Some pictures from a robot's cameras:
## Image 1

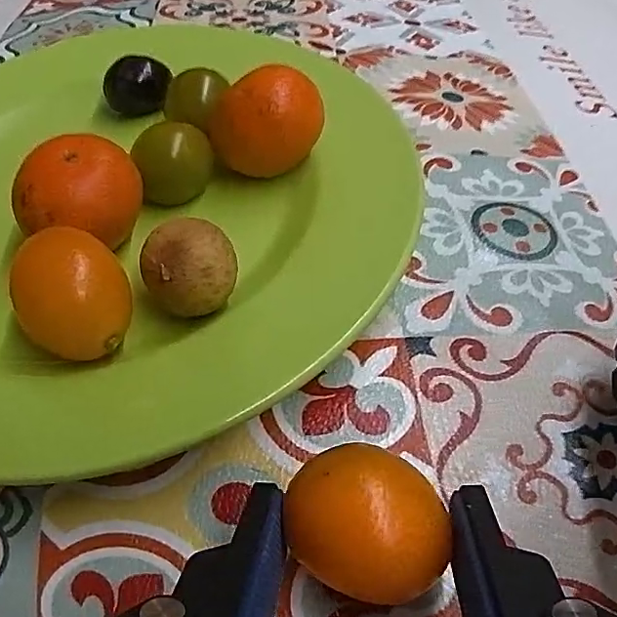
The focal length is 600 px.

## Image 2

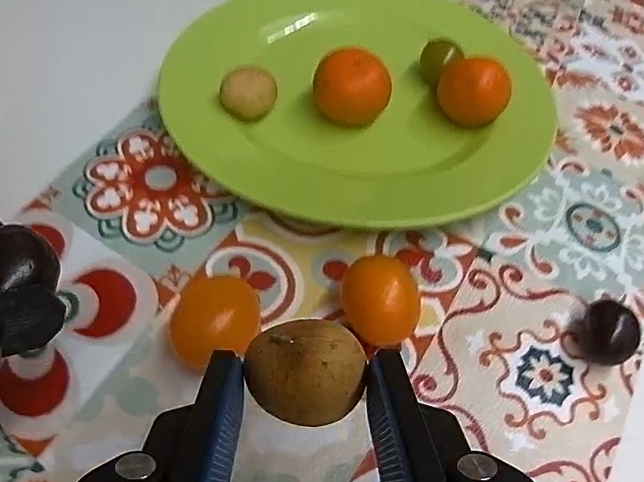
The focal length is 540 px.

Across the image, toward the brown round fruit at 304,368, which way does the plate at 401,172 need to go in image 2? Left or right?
left
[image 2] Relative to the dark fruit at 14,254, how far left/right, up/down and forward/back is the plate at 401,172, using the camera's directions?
12.4 cm to the right / 3.2 cm up / 13.1 cm forward
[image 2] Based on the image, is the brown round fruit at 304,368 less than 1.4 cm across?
no
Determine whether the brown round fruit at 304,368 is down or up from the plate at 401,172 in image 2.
down
